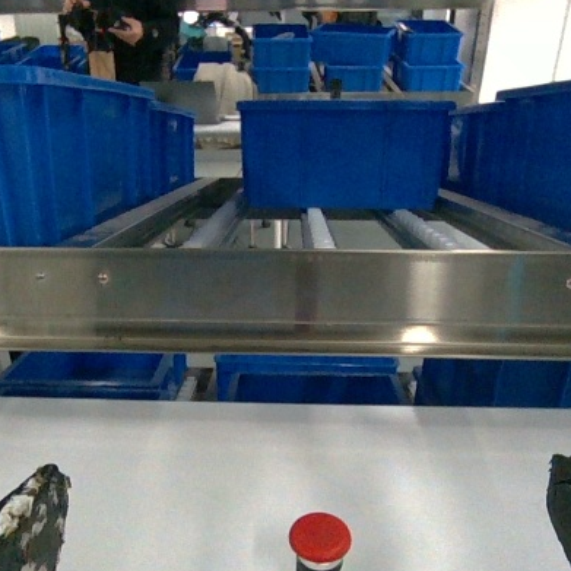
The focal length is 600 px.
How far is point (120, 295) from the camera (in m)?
0.52
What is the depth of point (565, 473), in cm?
9.7
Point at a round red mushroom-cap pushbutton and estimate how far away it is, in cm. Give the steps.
Position in the image: (322, 539)
Endpoints: (289, 538), (351, 538)
Apparent size = 351 - 289 = 62 px
Actual size ≈ 3.7 cm
Distance from the camera = focal length * actual size / apparent size = 600 * 3.7 / 62 = 35.8 cm
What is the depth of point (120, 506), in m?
0.49
